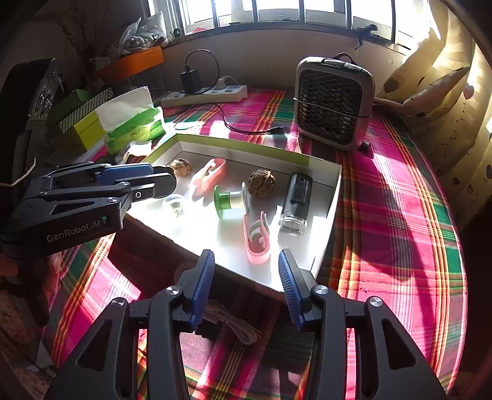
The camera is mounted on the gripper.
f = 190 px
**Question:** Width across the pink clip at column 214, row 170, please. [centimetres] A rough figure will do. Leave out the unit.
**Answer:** 3

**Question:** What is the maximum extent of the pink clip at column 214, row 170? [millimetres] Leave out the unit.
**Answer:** 46

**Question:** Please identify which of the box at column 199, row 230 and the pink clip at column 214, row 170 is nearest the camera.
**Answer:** box

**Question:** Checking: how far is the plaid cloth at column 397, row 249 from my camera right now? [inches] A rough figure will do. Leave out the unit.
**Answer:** 6

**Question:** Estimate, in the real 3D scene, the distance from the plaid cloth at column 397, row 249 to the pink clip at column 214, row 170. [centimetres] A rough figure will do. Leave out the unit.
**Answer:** 23

